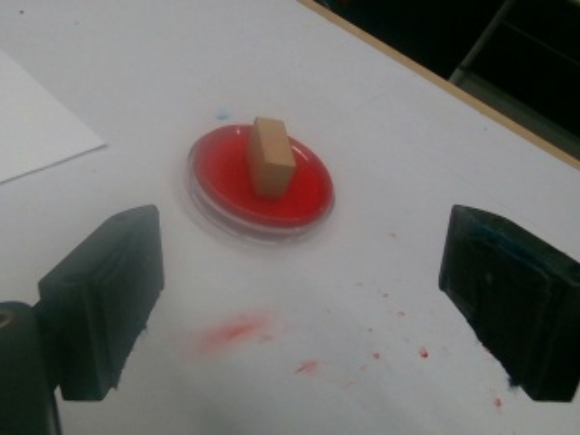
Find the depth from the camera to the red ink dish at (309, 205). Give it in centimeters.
20 centimeters

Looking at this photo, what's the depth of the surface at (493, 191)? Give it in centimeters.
31 centimeters

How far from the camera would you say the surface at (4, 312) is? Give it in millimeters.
60 millimeters

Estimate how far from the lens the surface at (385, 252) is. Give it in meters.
0.22 meters

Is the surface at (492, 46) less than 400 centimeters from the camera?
yes

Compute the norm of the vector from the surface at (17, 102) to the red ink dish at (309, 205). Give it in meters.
0.16 meters

